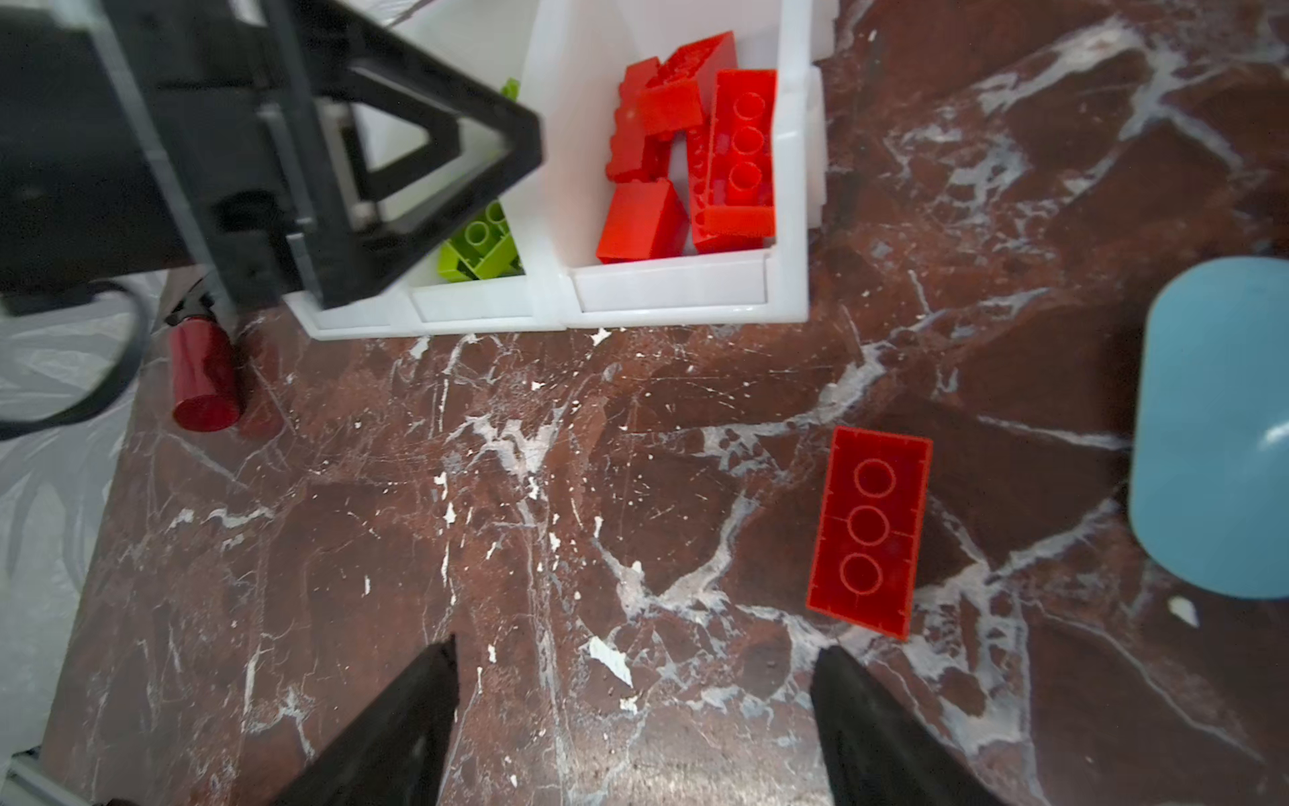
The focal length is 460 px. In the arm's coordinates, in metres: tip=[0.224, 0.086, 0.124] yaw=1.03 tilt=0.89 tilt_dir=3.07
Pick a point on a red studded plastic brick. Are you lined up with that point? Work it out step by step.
Red studded plastic brick: at (638, 152)
Spot straight below the gripper: (755, 608)
Error right in the image ~ -0.031 m
Error up in the image ~ 0.204 m
Image right, in the arm's axes = (cos(yaw), sin(yaw)) = (cos(1.03), sin(1.03)) = (0.515, 0.857)
Image up, in the arm's axes = (-sin(yaw), cos(yaw)) = (-0.857, 0.515)
Move = error right * image right + error up * image up = -0.031 * (0.515, 0.857) + 0.204 * (-0.857, 0.515) = (-0.191, 0.078) m
Target = tip + move = (0.224, 0.086) + (-0.191, 0.078) = (0.033, 0.164) m
Length of the move = sqrt((-0.191)**2 + 0.078**2) = 0.206 m
Lined up (within 0.02 m)? 0.206 >= 0.02, so no
